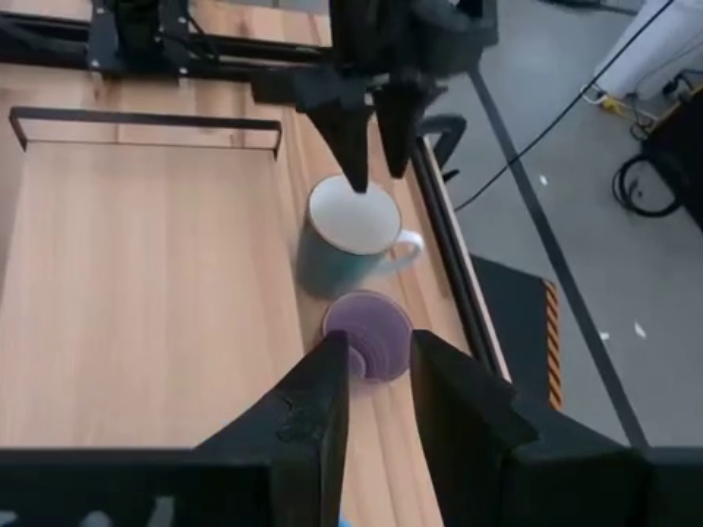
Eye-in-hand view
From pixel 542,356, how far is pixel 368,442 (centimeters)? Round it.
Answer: Roughly 124 centimeters in a straight line.
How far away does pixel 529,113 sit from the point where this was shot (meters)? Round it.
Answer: Around 2.24 meters.
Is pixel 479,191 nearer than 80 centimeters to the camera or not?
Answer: No
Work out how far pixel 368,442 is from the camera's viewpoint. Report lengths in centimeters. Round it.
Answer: Pixel 368,442 sits about 47 centimeters away.
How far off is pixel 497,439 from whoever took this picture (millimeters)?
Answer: 62 millimeters.
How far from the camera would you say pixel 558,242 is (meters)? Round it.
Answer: Close to 1.87 meters.
